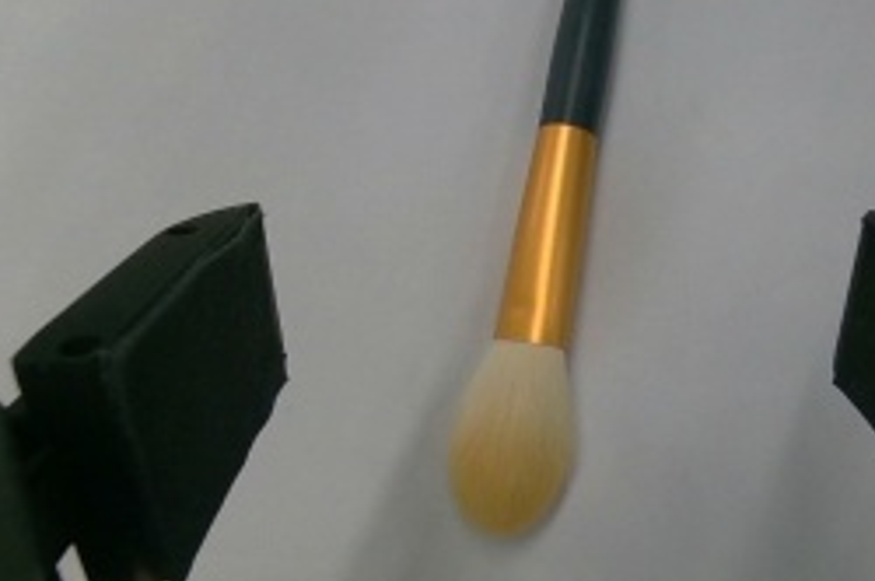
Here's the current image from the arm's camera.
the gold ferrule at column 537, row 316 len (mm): 45
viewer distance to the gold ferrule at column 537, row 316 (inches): 6.0
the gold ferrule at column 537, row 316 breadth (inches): 0.5
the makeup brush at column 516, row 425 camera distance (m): 0.143
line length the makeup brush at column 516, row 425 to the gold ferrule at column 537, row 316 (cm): 2.3
